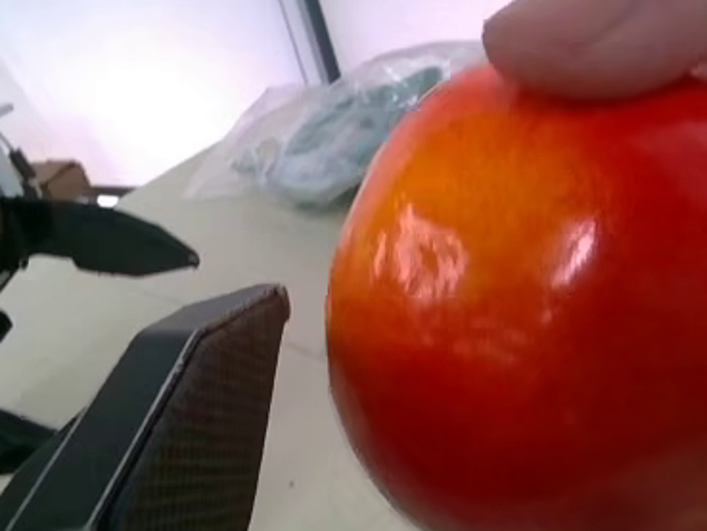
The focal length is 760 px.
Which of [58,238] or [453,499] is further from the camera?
[58,238]

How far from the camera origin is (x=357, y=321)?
0.307 ft

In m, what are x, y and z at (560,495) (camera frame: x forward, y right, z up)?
(0.083, 0.023, -0.026)

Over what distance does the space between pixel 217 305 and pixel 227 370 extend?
0.011 metres

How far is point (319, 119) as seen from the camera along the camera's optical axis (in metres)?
0.637

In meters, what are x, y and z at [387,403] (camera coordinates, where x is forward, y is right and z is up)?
(0.090, 0.004, -0.016)

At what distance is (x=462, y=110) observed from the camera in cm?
9.3

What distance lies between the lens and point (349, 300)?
9.6 cm

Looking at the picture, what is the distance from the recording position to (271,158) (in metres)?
0.667

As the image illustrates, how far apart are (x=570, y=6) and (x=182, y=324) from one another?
0.178ft

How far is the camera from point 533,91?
87 millimetres

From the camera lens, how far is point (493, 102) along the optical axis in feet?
0.303

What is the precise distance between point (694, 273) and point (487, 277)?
0.87 inches

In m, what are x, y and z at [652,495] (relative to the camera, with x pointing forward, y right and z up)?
(0.082, 0.034, -0.026)

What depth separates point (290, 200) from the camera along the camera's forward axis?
0.661 meters

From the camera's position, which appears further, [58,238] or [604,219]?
[58,238]

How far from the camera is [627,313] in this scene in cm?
7.8

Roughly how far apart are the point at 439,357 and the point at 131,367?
0.032 metres

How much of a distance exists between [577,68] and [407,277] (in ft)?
0.099

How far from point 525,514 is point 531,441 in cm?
1.2
